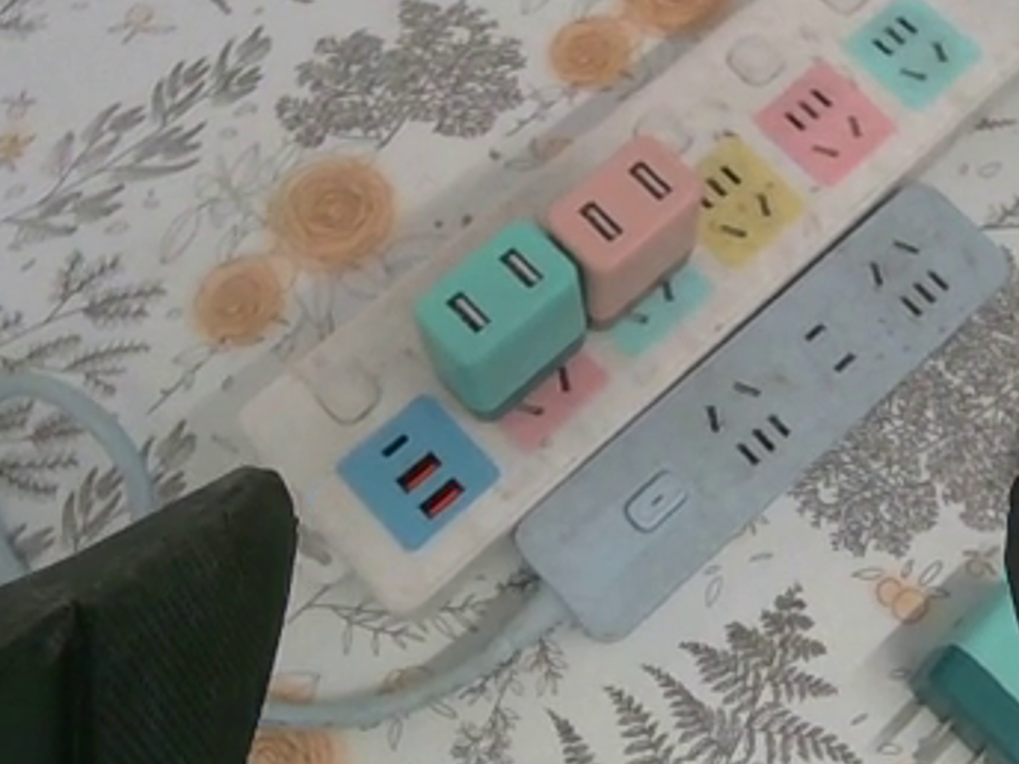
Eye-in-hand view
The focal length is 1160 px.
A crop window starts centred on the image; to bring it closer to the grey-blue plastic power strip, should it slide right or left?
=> right
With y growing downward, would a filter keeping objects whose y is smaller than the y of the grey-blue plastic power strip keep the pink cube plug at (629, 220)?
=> yes
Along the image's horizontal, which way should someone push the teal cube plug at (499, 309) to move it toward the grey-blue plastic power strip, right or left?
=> right
